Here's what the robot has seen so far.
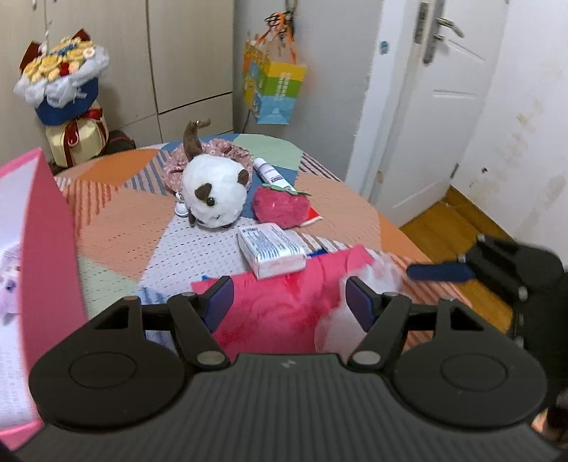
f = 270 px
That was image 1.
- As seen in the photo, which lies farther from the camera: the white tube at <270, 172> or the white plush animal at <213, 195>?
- the white tube
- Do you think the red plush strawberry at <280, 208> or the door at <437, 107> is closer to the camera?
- the red plush strawberry
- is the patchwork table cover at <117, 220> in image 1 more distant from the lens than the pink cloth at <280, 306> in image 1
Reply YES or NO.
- YES
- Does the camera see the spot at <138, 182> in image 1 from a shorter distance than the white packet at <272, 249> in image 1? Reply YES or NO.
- NO
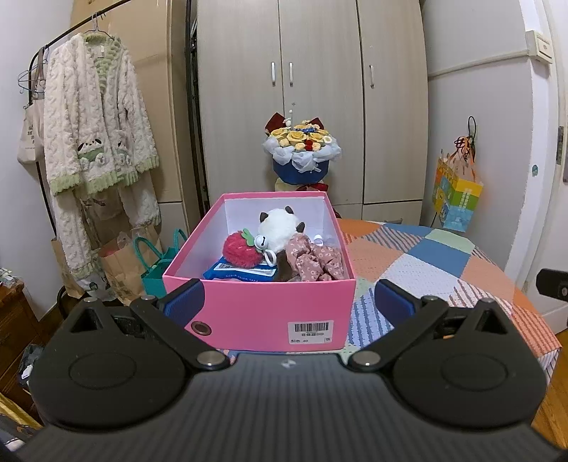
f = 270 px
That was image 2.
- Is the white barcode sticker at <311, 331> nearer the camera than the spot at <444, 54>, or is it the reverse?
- the white barcode sticker at <311, 331>
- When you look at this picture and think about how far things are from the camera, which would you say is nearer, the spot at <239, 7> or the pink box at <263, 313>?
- the pink box at <263, 313>
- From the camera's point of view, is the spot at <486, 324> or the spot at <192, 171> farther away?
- the spot at <192, 171>
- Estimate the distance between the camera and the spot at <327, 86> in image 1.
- 0.658 metres
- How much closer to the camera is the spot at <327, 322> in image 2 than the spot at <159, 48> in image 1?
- 0.438 metres
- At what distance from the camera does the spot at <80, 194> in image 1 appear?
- 0.311 metres
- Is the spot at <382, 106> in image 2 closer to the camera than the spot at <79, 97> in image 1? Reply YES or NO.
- NO
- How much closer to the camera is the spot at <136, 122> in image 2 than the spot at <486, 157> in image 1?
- 0.167 metres
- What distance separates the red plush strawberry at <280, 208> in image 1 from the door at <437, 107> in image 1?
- 0.785 metres
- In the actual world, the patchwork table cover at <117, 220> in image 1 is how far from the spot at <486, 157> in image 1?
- 1.609 metres
